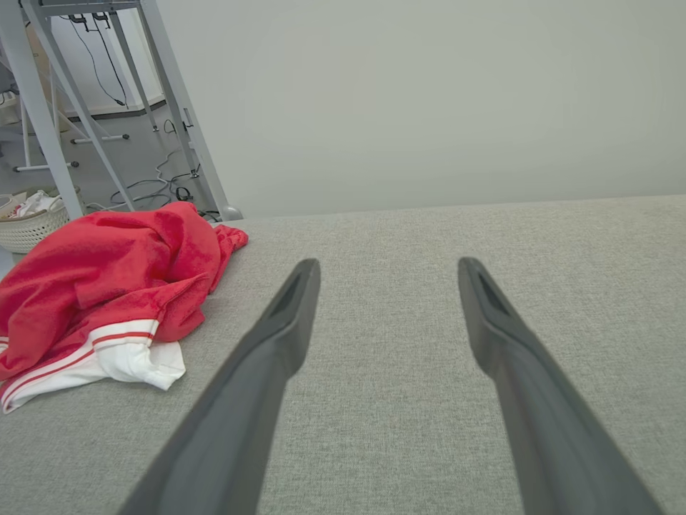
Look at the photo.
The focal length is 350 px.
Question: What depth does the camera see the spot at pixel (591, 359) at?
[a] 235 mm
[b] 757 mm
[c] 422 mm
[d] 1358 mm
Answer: [a] 235 mm

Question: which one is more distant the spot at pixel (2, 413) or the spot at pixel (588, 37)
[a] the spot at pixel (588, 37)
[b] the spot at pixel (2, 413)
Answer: [a] the spot at pixel (588, 37)

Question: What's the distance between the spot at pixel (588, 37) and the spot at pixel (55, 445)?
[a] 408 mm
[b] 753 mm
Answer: [b] 753 mm

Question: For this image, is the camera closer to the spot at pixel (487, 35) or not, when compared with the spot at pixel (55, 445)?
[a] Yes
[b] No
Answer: [b] No

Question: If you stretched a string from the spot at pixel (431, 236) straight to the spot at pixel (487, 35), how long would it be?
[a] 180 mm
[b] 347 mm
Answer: [b] 347 mm

